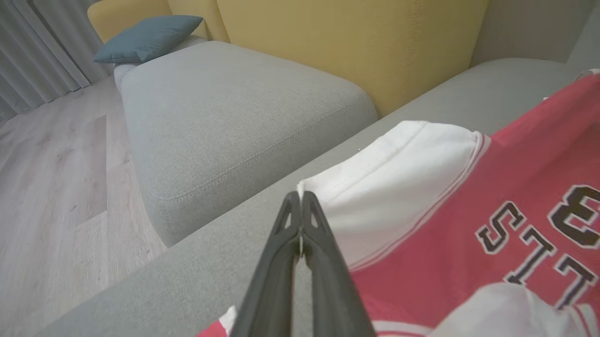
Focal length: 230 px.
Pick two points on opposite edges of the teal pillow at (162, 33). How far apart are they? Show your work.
Real size ≈ 66.0 cm
Endpoints: (94, 60), (203, 18)
Apparent size = √((203 − 94)² + (60 − 18)²) = 117 px
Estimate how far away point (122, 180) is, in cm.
104.2
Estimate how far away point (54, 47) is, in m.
2.23
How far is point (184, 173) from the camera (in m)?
0.42
